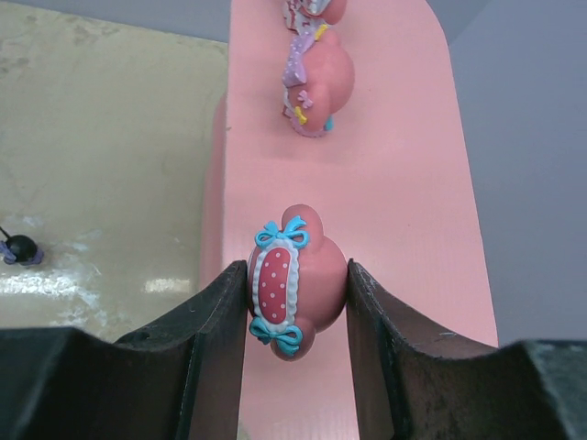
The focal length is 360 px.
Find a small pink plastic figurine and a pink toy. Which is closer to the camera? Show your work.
Small pink plastic figurine: pixel (296, 265), depth ≈ 12.2 cm
Pink toy: pixel (318, 75), depth ≈ 18.6 cm
Compare the depths: 12.2 < 18.6
Closer to the camera: small pink plastic figurine
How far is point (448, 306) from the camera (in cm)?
22.8
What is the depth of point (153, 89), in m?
0.60
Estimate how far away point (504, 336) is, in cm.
53.7
